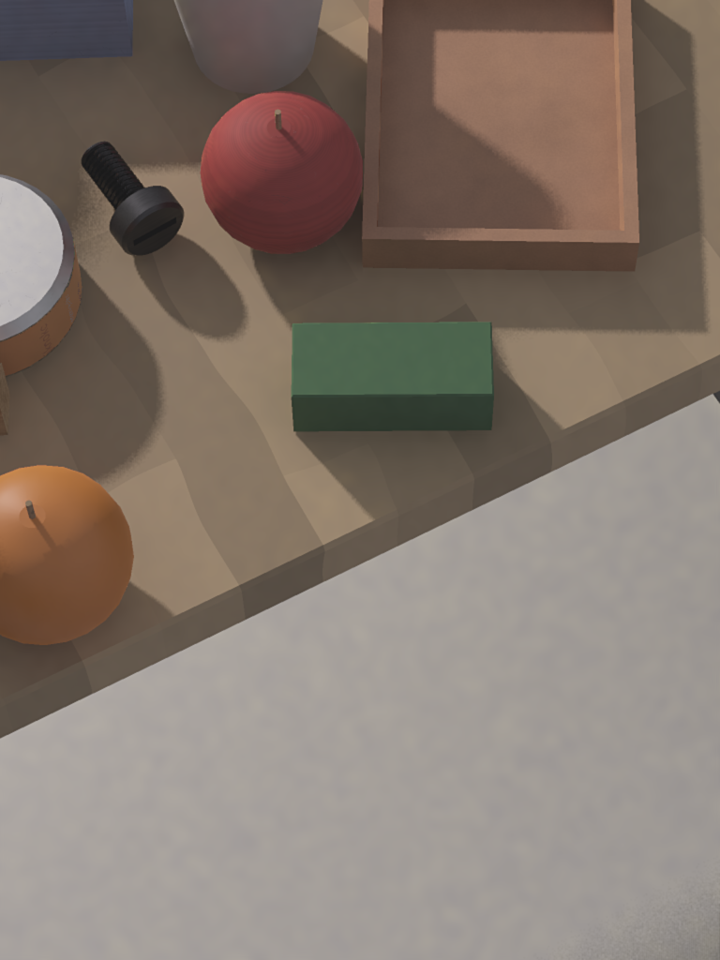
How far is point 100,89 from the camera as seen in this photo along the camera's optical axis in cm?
106.1

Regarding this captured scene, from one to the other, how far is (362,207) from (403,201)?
18 mm

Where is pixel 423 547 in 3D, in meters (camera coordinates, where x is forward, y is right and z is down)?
(1.805, 0.047, 0.051)

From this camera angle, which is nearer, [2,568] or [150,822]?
[2,568]

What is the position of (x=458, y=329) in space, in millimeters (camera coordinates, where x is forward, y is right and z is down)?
(966, 39, -60)

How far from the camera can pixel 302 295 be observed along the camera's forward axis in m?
1.01

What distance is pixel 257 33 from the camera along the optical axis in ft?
3.32

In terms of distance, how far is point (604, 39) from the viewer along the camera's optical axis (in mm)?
1067

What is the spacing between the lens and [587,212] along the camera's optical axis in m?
1.02

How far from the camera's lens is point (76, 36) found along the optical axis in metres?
1.06

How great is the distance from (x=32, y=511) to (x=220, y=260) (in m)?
0.18

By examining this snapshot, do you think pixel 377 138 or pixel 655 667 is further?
pixel 655 667

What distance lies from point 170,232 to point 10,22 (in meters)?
0.12

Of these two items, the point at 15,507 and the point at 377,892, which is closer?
the point at 15,507

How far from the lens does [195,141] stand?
1.05 meters

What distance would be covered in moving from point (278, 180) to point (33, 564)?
193 millimetres

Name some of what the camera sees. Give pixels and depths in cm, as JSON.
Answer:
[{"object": "bolt", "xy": [133, 202], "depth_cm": 99.6}]

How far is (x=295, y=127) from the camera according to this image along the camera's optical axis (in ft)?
3.19
